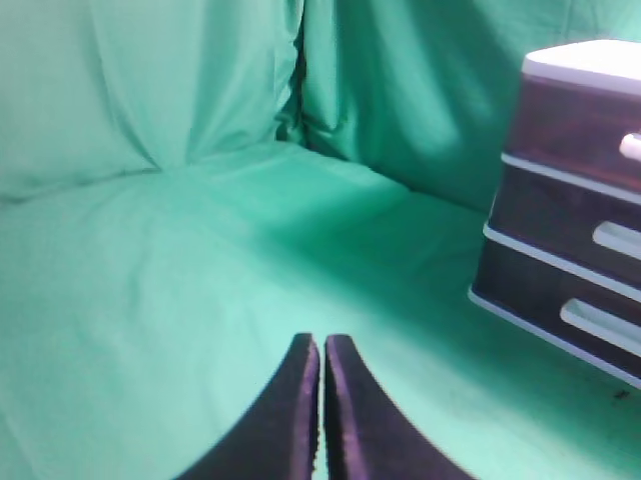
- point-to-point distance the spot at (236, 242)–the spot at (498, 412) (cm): 41.5
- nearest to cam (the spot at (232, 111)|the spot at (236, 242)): spot at (236, 242)
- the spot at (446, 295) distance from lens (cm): 60.8
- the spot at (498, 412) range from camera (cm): 45.2
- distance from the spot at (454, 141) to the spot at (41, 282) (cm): 64.1
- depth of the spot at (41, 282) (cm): 62.6
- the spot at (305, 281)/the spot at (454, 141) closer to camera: spot at (305, 281)
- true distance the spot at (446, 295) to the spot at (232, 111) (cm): 61.0
